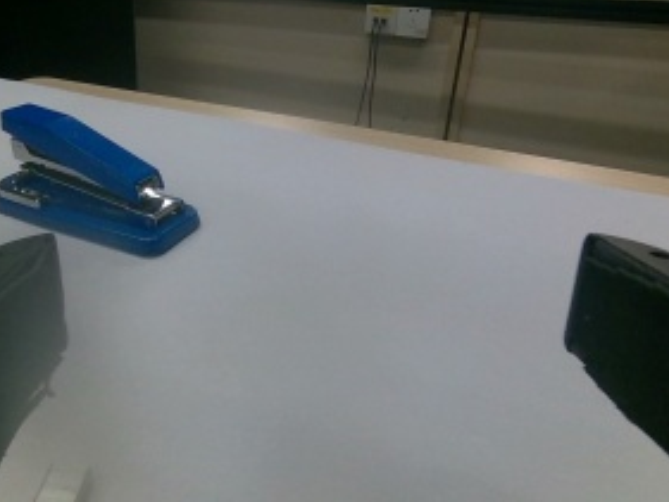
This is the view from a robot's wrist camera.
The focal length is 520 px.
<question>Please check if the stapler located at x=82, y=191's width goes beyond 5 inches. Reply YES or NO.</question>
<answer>NO</answer>
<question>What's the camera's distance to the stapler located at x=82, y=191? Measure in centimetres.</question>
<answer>30.6 centimetres</answer>
